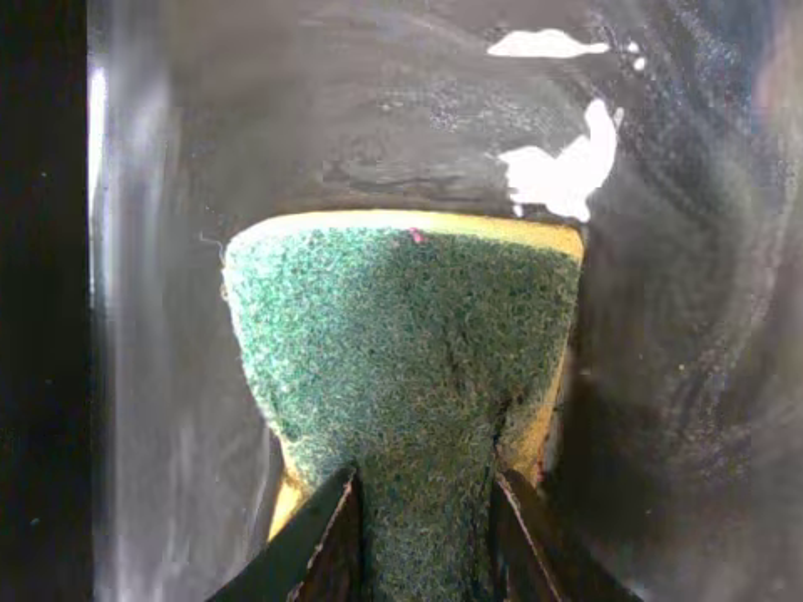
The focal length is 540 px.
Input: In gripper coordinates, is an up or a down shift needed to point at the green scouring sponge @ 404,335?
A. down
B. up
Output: B
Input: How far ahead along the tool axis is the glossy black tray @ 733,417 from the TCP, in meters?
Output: 0.013 meters
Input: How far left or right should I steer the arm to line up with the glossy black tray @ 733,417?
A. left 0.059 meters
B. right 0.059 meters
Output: B
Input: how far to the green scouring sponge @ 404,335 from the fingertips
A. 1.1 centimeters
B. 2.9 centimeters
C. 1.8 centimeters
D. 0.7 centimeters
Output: B
